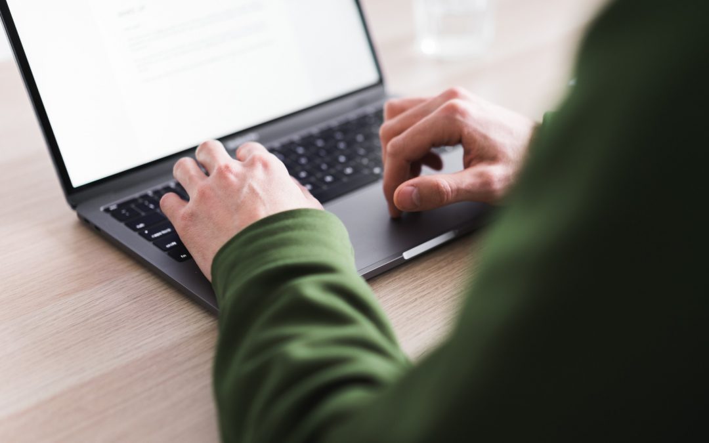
I need the length of the sweater cuff at (280, 247). Report lengths in centimeters. Answer in JSON.
Answer:
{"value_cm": 9.1}
Give the depth of the sweater cuff at (280, 247) relative to the camera. Report lengths in centimeters. Answer in JSON.
Answer:
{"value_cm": 68.5}
distance camera the trackpad
Report lengths in centimeters. Answer in JSON.
Answer:
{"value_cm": 84.0}
Could you estimate how far the laptop keyboard is from the camera? Report lengths in centimeters. Answer in JSON.
Answer:
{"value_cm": 95.4}
